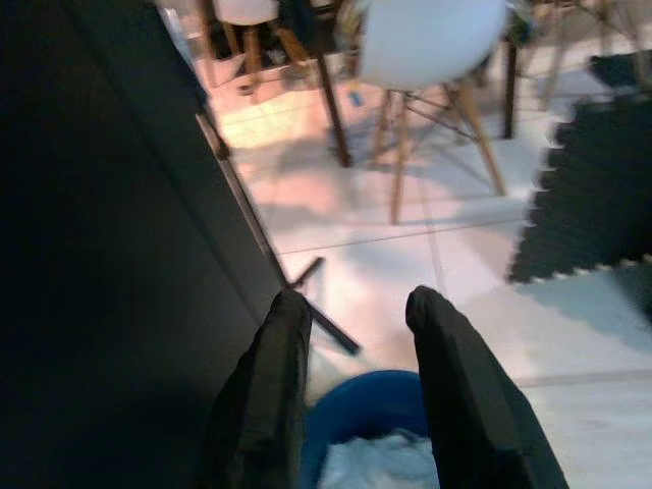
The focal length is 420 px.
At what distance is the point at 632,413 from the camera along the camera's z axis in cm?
76.9

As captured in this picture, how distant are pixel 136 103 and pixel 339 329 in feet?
2.285

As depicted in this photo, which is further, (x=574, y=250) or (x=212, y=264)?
(x=574, y=250)

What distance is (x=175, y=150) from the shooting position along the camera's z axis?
1.833 feet

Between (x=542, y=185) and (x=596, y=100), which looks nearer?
(x=596, y=100)

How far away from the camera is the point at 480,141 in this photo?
1190mm

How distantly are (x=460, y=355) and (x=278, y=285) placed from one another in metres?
0.810

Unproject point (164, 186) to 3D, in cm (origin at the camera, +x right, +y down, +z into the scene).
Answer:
(-20.9, -6.8, 52.1)

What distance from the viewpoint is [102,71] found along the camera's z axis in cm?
43.7

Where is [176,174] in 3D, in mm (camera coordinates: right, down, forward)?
(-205, -88, 552)

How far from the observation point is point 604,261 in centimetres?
94.1

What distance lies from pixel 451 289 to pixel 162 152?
78.1cm

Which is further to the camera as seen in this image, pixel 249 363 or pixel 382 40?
pixel 382 40

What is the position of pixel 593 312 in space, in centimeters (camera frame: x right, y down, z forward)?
(58.3, 15.9, 92.3)

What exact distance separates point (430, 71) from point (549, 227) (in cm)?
45.7

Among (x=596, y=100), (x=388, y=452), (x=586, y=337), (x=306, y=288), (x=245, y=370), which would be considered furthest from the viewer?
(x=306, y=288)

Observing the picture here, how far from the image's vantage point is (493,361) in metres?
0.076

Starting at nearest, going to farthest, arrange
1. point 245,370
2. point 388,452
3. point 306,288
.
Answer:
point 245,370, point 388,452, point 306,288

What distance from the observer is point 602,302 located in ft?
3.068

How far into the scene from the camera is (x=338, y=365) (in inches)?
38.63

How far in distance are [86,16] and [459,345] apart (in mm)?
509

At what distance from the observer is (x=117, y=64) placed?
1.524 ft

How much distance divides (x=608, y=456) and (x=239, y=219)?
770mm
